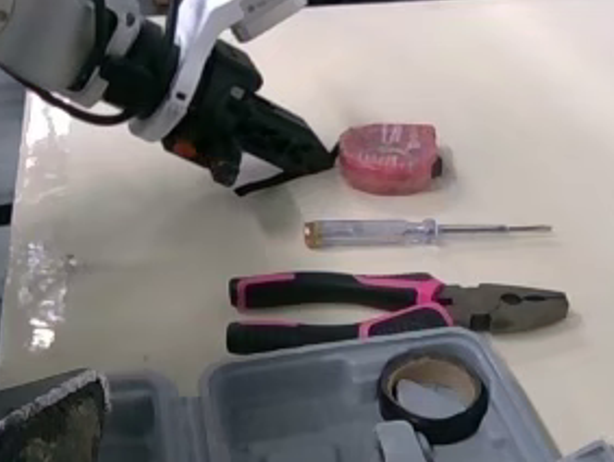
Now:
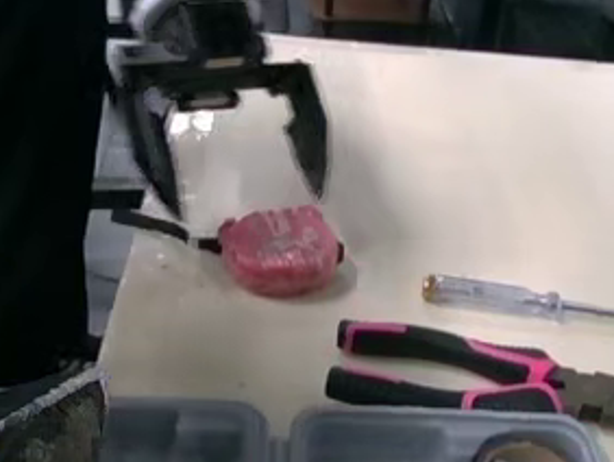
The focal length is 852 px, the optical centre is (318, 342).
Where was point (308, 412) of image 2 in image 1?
[212, 369]
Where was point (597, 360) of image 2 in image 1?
[479, 273]
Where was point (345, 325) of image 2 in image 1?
[235, 283]
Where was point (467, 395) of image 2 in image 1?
[362, 326]
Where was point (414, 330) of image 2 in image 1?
[303, 275]
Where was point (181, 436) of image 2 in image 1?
hidden
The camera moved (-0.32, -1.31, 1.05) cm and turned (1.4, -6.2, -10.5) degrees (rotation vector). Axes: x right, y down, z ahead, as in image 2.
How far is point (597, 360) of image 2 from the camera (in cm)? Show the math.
Match in image 1: (479, 273)
Lens distortion: small
Without the rotation = (479, 273) rotated by (-1.4, 6.2, 10.5) degrees = (584, 332)
Parallax in y = 332 − 360 = -28 px
Pixels from centre = 332 − 342 = -10 px
Depth = (focal length × move down − pixels from centre × move ahead) ÷ parallax = (852 × (-1.31) − (-10) × 1.05) ÷ (-28) = (-1116.12 − (-10.5)) ÷ (-28) = -1105.62 ÷ (-28) = 39.5 cm
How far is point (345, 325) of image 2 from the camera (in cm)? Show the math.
Match in image 1: (235, 283)
Lens distortion: small
Without the rotation = (235, 283) rotated by (-1.4, 6.2, 10.5) degrees = (337, 298)
Parallax in y = 298 − 325 = -27 px
Pixels from centre = 298 − 342 = -44 px
Depth = (focal length × move down − pixels from centre × move ahead) ÷ parallax = (852 × (-1.31) − (-44) × 1.05) ÷ (-27) = (-1116.12 − (-46.2)) ÷ (-27) = -1069.92 ÷ (-27) = 39.6 cm
